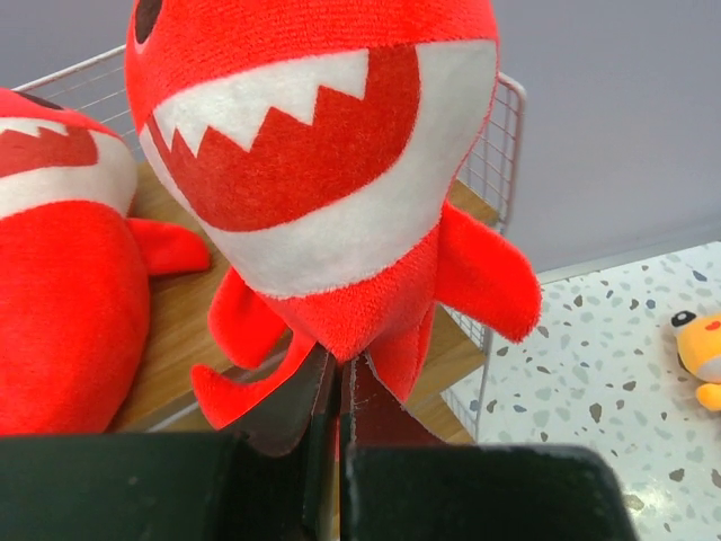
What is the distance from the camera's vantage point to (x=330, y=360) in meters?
0.12

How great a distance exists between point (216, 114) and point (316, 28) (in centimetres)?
2.4

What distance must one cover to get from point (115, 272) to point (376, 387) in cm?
13.6

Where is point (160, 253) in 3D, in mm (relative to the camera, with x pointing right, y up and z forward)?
(-102, 10, 215)

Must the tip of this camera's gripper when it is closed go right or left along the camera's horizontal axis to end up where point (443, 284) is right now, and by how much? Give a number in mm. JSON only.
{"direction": "right", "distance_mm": 32}

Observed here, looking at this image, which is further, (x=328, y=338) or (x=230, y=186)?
(x=328, y=338)

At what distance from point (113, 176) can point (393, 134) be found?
0.18 metres

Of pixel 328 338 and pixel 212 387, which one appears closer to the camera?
pixel 328 338

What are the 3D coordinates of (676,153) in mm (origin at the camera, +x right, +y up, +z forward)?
(380, 148, 534)

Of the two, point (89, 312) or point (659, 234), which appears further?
point (659, 234)

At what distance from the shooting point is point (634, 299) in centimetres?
62.5

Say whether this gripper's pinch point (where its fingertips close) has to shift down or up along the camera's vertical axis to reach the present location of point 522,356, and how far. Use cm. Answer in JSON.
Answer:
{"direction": "down", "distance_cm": 8.9}

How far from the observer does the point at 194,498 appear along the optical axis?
3.1cm

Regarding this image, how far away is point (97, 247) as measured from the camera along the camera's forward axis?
0.18 metres

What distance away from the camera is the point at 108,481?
0.03 metres

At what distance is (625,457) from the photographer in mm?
511

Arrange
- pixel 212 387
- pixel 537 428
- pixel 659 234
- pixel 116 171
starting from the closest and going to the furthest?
pixel 212 387
pixel 116 171
pixel 537 428
pixel 659 234

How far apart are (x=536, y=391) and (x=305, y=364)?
0.53 metres

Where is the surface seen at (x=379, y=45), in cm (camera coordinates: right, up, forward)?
(0.2, 4.1, 7.9)

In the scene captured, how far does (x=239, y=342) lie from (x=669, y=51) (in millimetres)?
490

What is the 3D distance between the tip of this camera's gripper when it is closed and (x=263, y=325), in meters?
0.03

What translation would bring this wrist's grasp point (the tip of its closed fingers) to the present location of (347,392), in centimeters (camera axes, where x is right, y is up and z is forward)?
(0.4, -0.1, -5.4)

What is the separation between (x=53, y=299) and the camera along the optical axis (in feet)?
0.52

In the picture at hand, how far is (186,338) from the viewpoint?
0.20 metres

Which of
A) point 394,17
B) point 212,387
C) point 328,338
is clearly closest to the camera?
point 394,17

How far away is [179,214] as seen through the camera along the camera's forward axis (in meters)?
0.26
